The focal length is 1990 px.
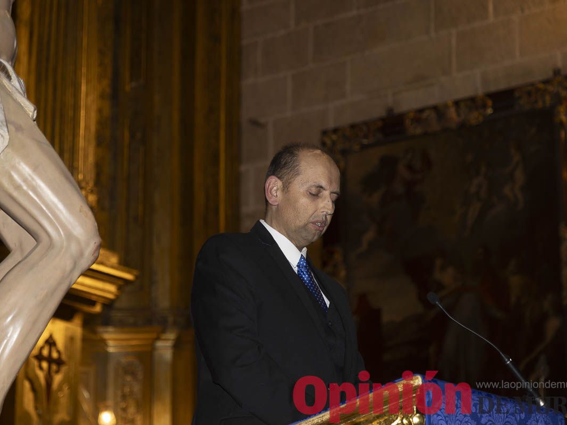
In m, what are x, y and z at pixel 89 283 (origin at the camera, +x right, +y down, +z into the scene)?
(-1.10, 0.41, 11.29)

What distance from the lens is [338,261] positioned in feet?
54.6

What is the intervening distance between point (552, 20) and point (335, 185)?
29.2 feet

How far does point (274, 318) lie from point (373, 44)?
37.0 ft

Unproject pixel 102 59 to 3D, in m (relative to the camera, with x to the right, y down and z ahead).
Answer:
(-1.42, -1.20, 15.55)

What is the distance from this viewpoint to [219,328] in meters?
6.13

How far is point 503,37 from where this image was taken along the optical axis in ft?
52.6

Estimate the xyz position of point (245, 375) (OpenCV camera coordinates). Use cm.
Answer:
(-11, 48, 591)

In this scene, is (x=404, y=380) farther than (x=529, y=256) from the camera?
No

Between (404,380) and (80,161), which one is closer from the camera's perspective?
(404,380)

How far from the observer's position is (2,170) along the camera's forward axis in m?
5.94

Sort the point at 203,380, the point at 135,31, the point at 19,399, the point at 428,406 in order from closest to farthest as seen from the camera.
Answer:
the point at 428,406
the point at 203,380
the point at 19,399
the point at 135,31

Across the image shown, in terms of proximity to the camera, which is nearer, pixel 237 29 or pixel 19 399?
pixel 19 399

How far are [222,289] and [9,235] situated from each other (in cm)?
69

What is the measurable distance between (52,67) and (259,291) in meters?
7.92

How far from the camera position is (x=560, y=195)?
14.6m

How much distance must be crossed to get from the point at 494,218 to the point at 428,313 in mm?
923

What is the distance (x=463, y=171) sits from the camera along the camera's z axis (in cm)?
1574

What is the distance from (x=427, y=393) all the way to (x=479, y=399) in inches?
15.1

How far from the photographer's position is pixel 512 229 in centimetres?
1504

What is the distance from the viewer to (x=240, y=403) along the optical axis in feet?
19.3

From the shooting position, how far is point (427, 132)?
1628 cm

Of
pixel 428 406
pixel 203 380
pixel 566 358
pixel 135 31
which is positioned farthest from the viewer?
pixel 135 31
